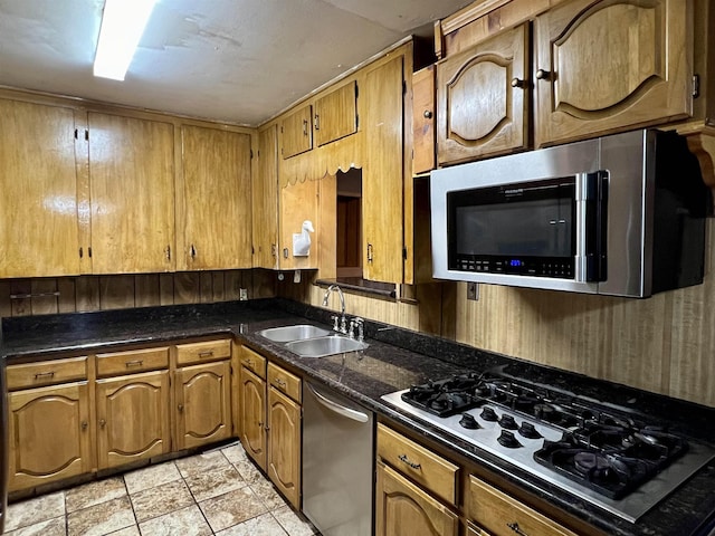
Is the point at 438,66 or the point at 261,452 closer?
the point at 438,66

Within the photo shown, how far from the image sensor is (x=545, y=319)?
68.0 inches

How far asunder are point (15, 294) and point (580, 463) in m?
3.26

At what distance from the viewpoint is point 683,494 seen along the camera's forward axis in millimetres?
1043

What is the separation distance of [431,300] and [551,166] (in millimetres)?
1052

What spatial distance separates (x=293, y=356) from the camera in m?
2.24

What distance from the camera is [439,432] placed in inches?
53.8

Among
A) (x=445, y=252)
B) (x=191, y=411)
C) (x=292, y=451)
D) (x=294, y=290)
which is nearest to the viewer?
(x=445, y=252)

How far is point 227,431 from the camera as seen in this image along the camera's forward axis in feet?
9.96

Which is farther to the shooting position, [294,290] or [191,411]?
[294,290]

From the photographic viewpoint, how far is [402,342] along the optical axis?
2395 mm

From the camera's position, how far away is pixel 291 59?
214 cm

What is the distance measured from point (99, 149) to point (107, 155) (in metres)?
0.06

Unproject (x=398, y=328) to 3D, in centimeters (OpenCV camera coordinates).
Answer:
(23, 34, 243)

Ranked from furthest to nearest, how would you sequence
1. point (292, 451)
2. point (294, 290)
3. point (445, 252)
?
point (294, 290) > point (292, 451) > point (445, 252)

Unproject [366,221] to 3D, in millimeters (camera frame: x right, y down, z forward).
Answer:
(47, -231, 2193)

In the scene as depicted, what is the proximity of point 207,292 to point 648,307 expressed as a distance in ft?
9.79

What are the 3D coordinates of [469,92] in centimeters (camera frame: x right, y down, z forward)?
(39, -61, 153)

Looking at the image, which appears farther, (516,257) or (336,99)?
(336,99)

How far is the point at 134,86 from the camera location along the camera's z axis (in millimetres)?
2523

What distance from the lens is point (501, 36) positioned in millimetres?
1417

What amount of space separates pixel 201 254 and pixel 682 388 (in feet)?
9.46

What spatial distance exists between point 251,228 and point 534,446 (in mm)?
2683
